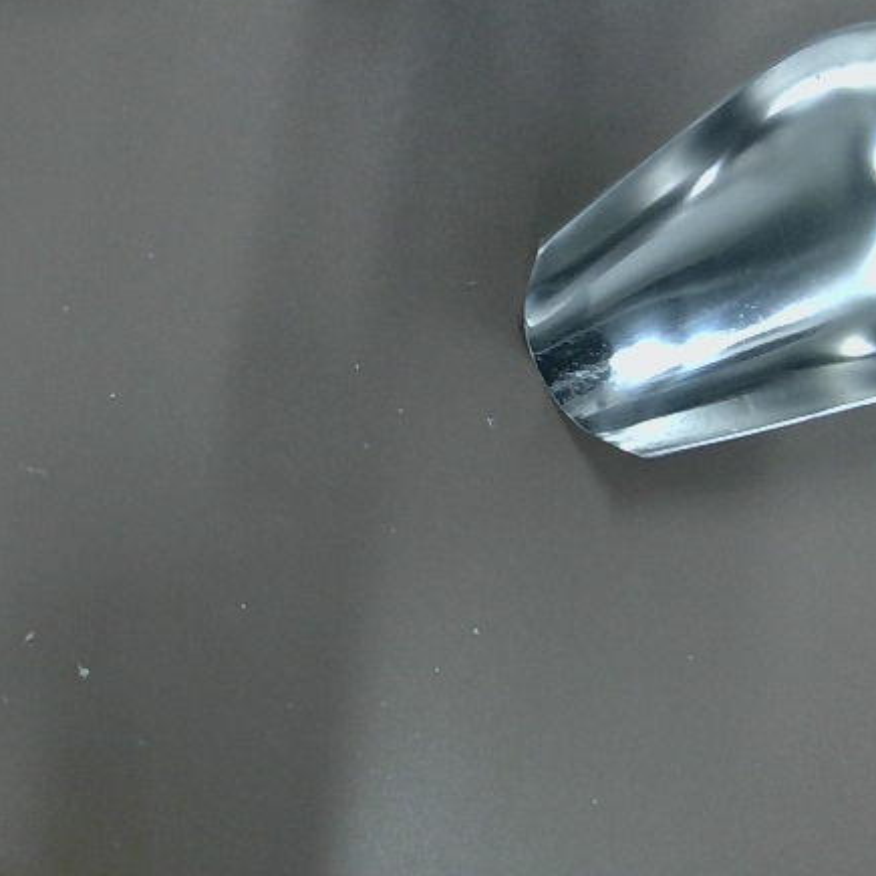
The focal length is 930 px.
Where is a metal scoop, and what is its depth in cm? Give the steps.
Position in the image: (794, 244)
Endpoints: (749, 82), (851, 408)
Size in pixels = sqrt((851 - 749)^2 + (408 - 82)^2) = 342 px
Physical size: about 10.1 cm
Depth = focal length * physical size / size in pixels = 930 * 10.1 / 342 = 27.5 cm
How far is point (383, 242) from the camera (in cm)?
29.1
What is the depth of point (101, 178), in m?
0.291
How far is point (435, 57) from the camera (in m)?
0.294
